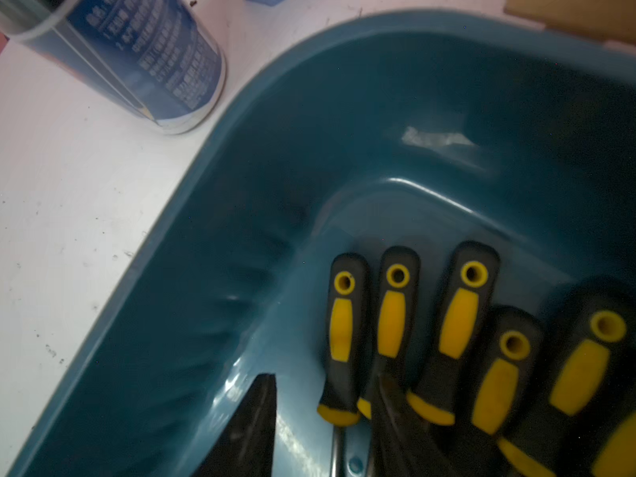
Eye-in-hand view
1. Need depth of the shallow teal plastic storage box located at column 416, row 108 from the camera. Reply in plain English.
The depth of the shallow teal plastic storage box is 8.1 cm.
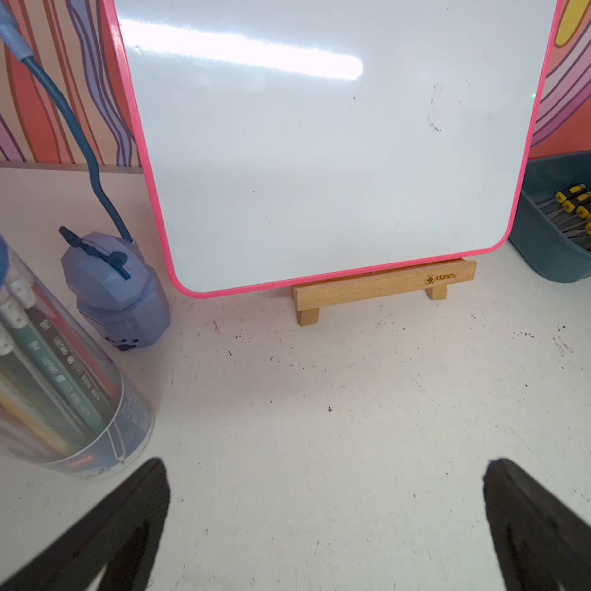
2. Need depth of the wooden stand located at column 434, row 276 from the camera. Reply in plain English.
The depth of the wooden stand is 32.6 cm.
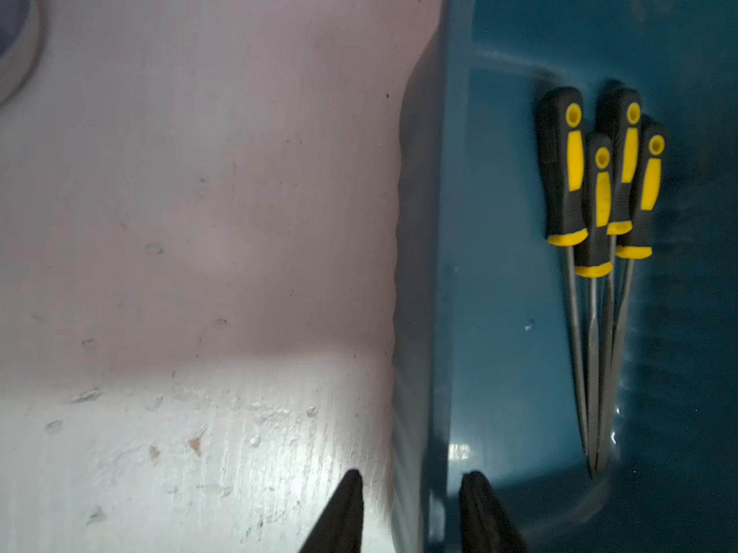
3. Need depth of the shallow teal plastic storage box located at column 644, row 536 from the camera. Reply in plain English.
The depth of the shallow teal plastic storage box is 17.2 cm.
